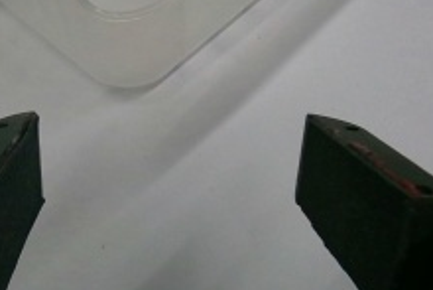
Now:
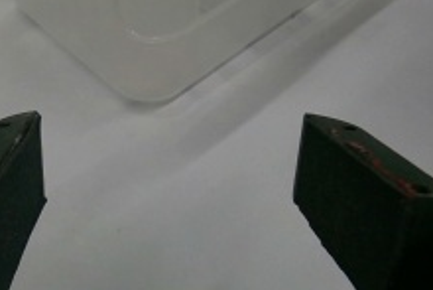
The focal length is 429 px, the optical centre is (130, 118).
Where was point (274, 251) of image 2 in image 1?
[285, 260]
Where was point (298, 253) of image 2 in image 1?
[313, 260]
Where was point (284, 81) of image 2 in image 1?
[290, 48]
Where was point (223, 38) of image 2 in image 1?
[214, 5]
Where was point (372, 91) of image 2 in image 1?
[397, 52]
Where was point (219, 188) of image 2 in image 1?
[218, 186]
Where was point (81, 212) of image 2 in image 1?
[59, 226]
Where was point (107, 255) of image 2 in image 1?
[90, 277]
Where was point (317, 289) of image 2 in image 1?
out of view
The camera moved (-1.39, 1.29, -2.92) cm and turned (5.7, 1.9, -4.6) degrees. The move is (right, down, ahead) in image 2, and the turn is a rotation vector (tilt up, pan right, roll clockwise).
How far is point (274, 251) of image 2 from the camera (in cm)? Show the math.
Same point in image 1: (285, 260)
Lens distortion: small
With the camera's turn undone = (285, 260) rotated by (-5.7, -1.9, 4.6) degrees = (261, 319)
Disparity in y = 319 - 251 = 68 px
Pixels from centre = 319 - 118 = 201 px
Depth = (focal length * move down - pixels from centre * move ahead) / disparity = (429 * 1.29 - 201 * (-2.92)) / 68 = (553.41 - (-586.92)) / 68 = 1140.33 / 68 = 16.8 cm
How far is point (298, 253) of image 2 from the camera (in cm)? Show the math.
Same point in image 1: (313, 260)
Lens distortion: small
With the camera's turn undone = (313, 260) rotated by (-5.7, -1.9, 4.6) degrees = (289, 321)
Disparity in y = 321 - 253 = 68 px
Pixels from centre = 321 - 118 = 203 px
Depth = (focal length * move down - pixels from centre * move ahead) / disparity = (429 * 1.29 - 203 * (-2.92)) / 68 = (553.41 - (-592.76)) / 68 = 1146.17 / 68 = 16.9 cm
